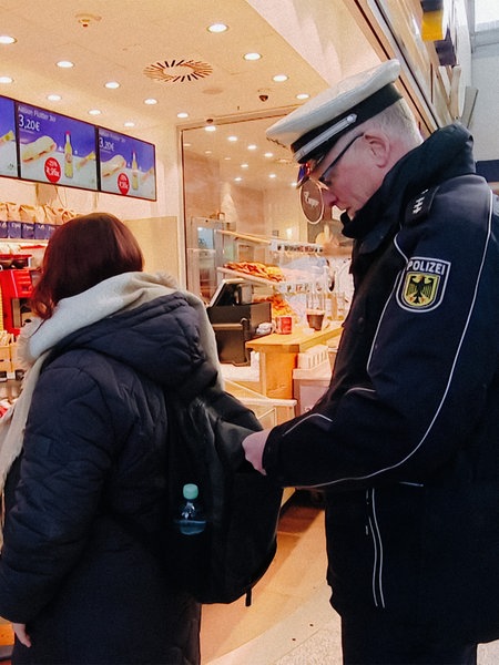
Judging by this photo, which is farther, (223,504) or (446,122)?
(446,122)

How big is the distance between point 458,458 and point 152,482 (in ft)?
2.14

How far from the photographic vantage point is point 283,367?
3.52 m

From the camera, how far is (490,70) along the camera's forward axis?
26.0 feet

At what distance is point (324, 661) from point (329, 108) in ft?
6.58

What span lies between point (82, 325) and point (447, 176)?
2.61 ft

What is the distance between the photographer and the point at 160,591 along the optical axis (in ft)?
4.48

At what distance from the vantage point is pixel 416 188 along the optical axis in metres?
1.11

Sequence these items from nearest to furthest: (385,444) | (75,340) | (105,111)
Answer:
(385,444) < (75,340) < (105,111)

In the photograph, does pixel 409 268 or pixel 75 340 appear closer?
pixel 409 268

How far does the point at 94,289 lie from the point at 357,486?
0.70 m

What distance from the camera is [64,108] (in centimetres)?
669

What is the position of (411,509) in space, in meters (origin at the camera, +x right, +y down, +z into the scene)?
(0.30, 0.33, 1.09)

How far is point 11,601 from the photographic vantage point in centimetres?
123

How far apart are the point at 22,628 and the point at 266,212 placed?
26.0 feet

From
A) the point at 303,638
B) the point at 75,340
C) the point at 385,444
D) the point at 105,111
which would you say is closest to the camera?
the point at 385,444

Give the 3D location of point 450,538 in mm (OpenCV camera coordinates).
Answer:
(367, 375, 1077)

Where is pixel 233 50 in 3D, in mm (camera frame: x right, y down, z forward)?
(-138, -2422, 5070)

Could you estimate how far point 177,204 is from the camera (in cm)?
780

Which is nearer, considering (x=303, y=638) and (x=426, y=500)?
(x=426, y=500)

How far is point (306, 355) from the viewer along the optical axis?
3645 mm

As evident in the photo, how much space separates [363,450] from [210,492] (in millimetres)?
469

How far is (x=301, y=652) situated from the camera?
2303 mm
